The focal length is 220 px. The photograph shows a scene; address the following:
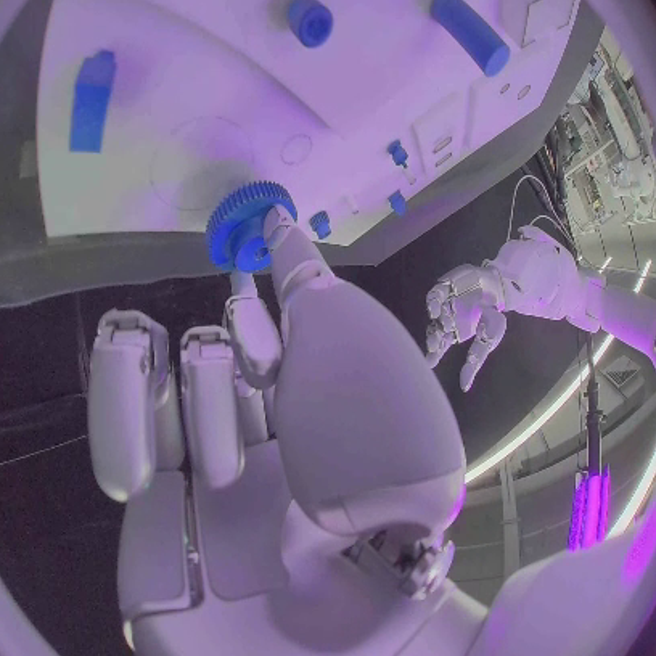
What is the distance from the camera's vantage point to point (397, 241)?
57.7cm

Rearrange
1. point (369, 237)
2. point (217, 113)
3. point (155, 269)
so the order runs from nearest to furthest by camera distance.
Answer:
point (217, 113), point (155, 269), point (369, 237)

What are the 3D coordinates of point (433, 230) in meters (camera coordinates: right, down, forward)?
(0.372, -0.263, 0.680)

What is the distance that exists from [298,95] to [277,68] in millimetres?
19

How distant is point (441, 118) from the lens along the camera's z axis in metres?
0.14

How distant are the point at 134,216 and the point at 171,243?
0.05m

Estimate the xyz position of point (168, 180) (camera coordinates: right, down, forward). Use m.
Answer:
(-0.088, -0.065, 0.088)

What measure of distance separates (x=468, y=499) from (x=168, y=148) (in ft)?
11.57

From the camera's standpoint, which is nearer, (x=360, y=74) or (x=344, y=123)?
(x=360, y=74)

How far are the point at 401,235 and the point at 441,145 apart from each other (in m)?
0.35

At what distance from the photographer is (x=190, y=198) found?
0.359ft

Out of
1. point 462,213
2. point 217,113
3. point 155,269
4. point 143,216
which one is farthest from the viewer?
point 462,213

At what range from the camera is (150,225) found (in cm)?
10.5

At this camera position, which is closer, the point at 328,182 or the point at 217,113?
the point at 217,113

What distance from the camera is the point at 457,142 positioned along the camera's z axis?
0.610ft

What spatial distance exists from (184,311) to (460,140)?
75.1 centimetres

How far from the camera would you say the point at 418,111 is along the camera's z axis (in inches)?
5.26

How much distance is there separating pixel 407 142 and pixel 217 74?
0.17 m

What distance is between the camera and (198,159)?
0.293ft

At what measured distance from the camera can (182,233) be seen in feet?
0.46

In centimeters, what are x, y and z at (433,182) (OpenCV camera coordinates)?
(17.0, -17.9, 29.0)

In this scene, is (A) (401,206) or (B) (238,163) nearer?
(B) (238,163)

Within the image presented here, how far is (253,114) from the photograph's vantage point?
0.09m
